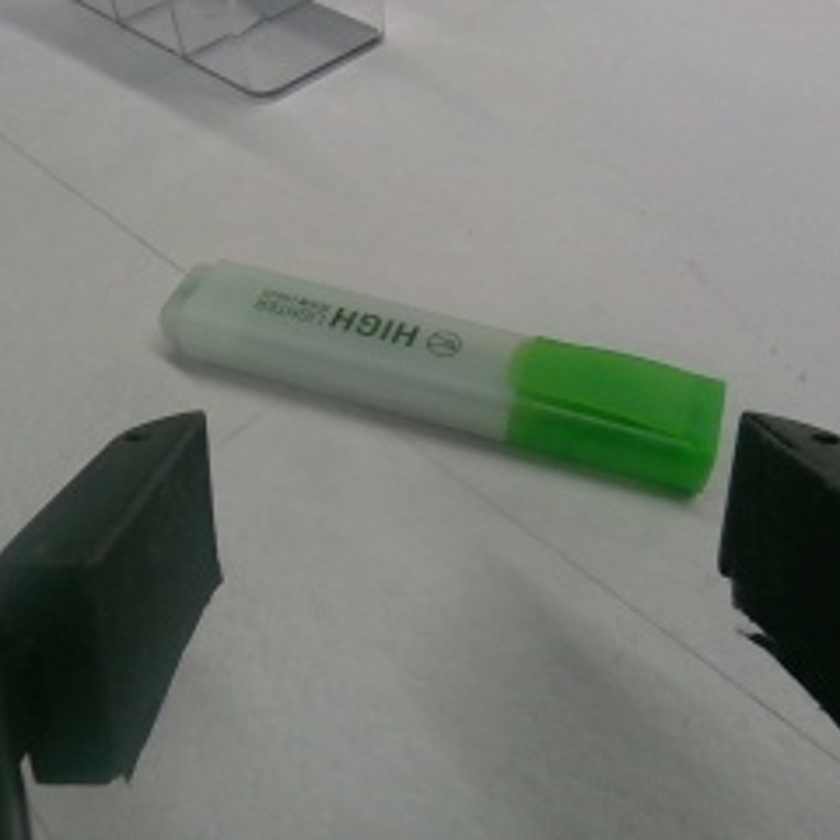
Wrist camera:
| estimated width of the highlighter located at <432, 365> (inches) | 1 |
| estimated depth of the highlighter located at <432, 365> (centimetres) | 15 |
